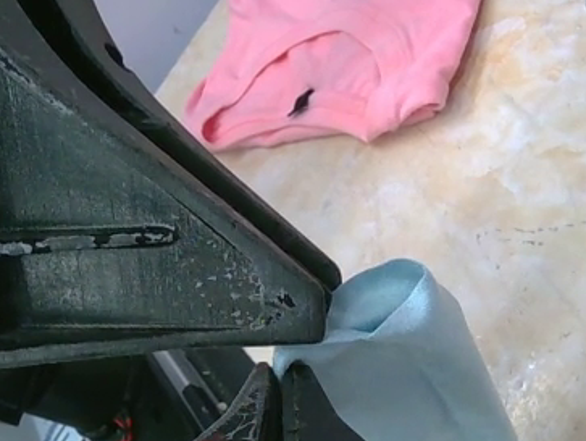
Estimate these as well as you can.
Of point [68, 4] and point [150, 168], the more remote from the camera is point [68, 4].
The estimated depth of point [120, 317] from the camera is 5.3 inches.
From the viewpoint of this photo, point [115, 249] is 5.1 inches away.
